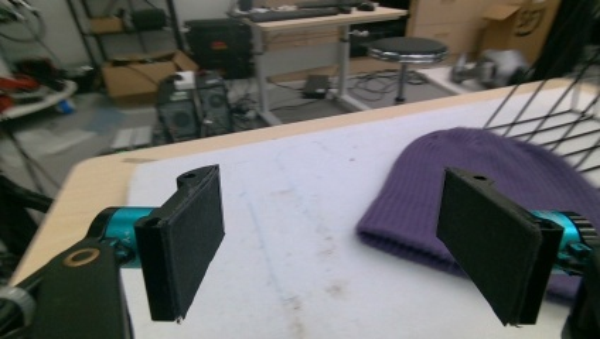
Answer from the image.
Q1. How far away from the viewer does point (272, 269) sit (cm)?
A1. The camera is 26.5 cm from point (272, 269).

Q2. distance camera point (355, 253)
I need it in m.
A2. Roughly 0.276 m from the viewpoint.

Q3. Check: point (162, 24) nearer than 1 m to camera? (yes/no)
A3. No.

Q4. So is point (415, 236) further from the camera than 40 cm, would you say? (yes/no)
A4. No.

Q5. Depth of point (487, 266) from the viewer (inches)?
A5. Roughly 3.1 in from the viewpoint.

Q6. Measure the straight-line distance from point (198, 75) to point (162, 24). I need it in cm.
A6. Estimated: 116.3 cm.

